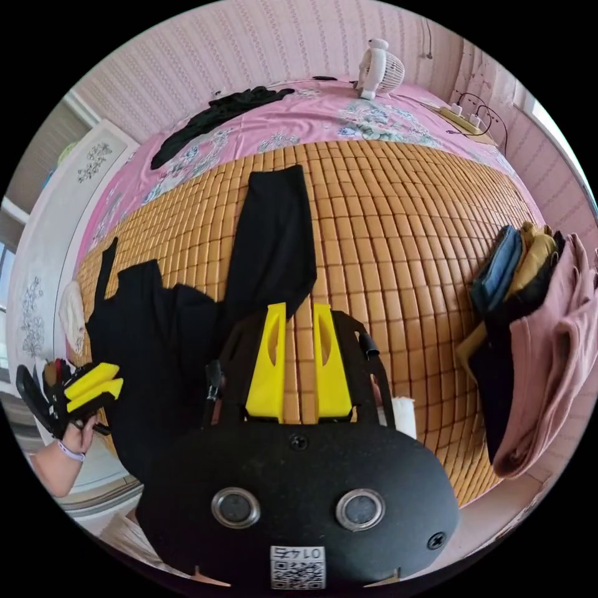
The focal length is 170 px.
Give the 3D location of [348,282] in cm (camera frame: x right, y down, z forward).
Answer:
(5.9, -2.9, 20.6)

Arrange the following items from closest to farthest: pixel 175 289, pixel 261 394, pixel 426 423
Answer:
pixel 261 394 → pixel 426 423 → pixel 175 289

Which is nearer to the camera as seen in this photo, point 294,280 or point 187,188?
point 294,280

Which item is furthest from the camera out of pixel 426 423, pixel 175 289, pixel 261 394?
pixel 175 289

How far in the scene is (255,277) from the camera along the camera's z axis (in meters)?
0.224

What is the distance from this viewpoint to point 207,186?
282 mm

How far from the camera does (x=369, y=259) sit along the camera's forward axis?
0.206 meters

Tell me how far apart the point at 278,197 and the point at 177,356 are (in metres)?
0.295

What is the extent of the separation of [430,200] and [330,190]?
0.168 m

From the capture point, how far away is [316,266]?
0.705 feet

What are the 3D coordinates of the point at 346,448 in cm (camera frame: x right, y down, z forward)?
(1.4, 4.3, 4.1)

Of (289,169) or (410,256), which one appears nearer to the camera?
(410,256)

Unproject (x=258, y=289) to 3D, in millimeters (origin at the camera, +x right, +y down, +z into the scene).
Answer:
(-53, -22, 220)

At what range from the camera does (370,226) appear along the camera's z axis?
0.214 m

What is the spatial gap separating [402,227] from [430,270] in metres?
0.072

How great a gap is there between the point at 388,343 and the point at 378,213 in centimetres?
17.9

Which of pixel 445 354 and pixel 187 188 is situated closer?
pixel 445 354

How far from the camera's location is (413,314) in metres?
0.186

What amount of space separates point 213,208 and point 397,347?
1.180 ft

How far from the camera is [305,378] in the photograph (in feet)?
0.633

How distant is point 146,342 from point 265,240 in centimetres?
27.4

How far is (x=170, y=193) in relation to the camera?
312 millimetres

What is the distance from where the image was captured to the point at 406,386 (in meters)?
0.172
